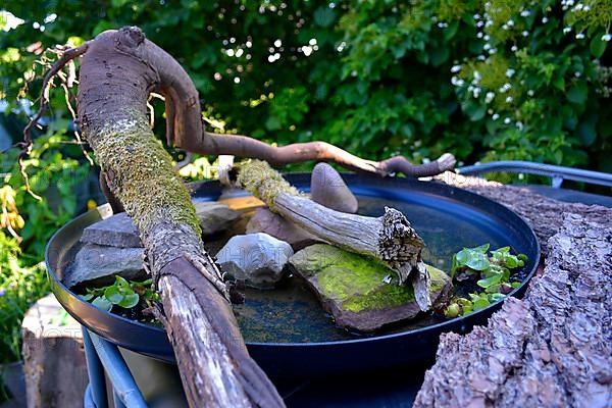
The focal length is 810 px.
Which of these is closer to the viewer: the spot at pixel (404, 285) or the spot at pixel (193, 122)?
spot at pixel (404, 285)
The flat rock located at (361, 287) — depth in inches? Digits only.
37.8
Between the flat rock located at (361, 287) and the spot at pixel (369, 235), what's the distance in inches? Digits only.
2.6
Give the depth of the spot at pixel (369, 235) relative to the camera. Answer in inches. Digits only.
38.7
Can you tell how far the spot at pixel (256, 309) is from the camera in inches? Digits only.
39.0
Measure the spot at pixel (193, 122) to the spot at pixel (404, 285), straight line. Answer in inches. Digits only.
19.2
